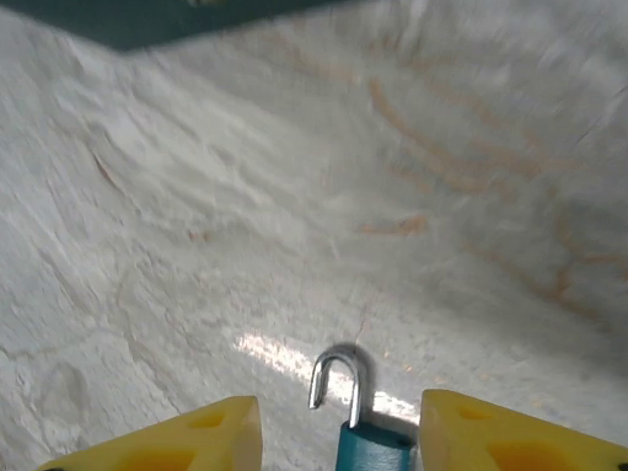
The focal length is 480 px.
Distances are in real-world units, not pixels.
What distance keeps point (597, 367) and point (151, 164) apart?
0.589 ft

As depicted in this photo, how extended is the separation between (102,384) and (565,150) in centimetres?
21.1

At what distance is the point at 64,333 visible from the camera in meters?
0.233

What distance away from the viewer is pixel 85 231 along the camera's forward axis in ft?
0.740

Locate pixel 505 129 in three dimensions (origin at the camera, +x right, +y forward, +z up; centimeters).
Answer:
(5.7, 14.1, 3.2)

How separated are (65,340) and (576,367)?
218 millimetres

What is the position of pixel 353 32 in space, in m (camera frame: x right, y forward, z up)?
(0.013, 0.163, 0.069)

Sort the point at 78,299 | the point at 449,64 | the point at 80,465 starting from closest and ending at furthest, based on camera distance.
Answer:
the point at 80,465 < the point at 449,64 < the point at 78,299

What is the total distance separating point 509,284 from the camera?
141 millimetres

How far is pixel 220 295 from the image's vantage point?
0.625 ft

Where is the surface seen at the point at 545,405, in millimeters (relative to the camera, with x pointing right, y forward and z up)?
(68, 137, -50)

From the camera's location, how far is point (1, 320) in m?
0.256

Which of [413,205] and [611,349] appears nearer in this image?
[611,349]

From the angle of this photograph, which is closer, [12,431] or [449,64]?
[449,64]

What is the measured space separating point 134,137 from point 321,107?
9.0cm

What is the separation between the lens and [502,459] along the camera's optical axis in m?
0.071

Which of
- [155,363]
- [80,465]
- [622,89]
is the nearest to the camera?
[80,465]

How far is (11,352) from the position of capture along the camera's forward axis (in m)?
0.252

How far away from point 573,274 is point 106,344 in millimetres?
193

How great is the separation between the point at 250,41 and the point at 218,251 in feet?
0.267

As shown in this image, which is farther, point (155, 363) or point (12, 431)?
point (12, 431)

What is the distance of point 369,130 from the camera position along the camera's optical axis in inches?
6.34

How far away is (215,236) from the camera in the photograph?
19.1 centimetres
